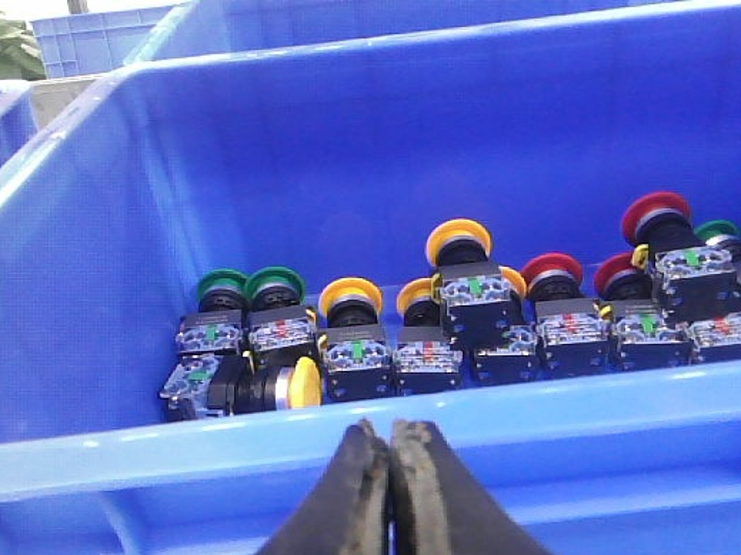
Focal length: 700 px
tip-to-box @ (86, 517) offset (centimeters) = left 6.3, down 2.1, forward 2.9
